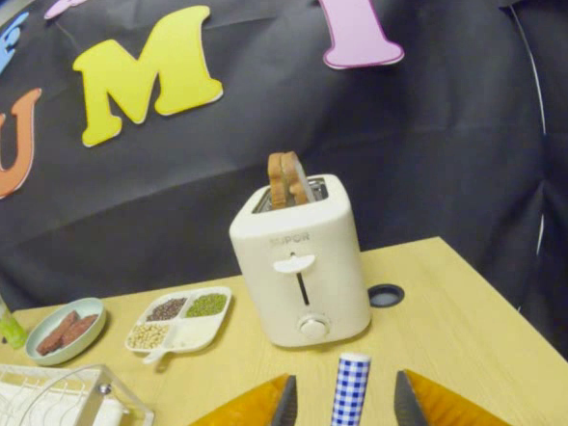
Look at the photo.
### What's nearer the camera in this picture, the point at 189,161 or the wooden table @ 482,355?
The closer one is the wooden table @ 482,355.

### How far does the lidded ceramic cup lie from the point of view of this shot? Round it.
There isn't a lidded ceramic cup in this view.

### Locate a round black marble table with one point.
I'd need a view that shows the round black marble table, and this one doesn't.

### Locate the white toaster with one point.
302,273

### What depth would a depth sensor at the camera report for the point at 127,264? Round it.
The camera is 25 in from the point at 127,264.

